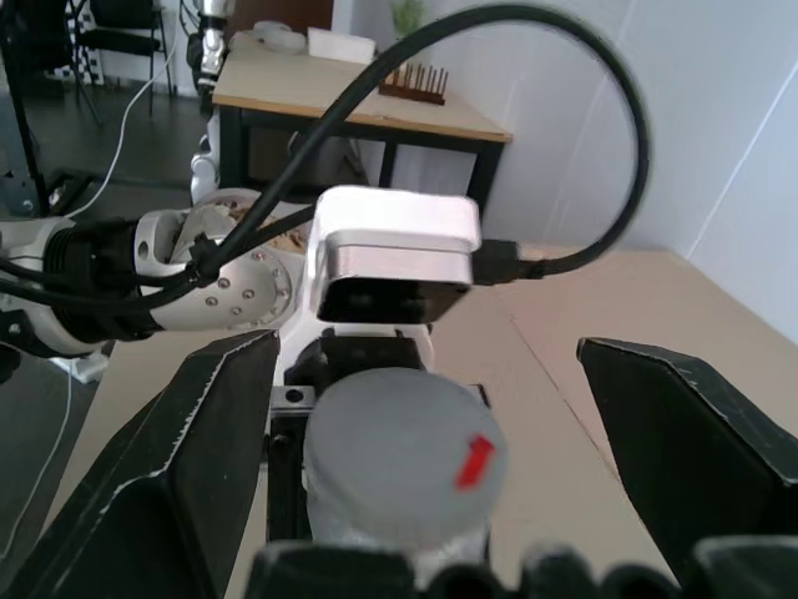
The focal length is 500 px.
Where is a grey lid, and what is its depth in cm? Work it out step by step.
Position in the image: (392, 431)
Opposite edges: (308, 423), (501, 487)
Size in the image = √((501 − 308)² + (487 − 423)²) = 203 px
Real size ≈ 4.5 cm
Distance = focal length × real size ÷ size in the image = 500 × 4.5 ÷ 203 = 11.1 cm
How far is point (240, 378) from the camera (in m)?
0.08
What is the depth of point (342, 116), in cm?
12.5
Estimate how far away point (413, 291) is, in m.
0.14
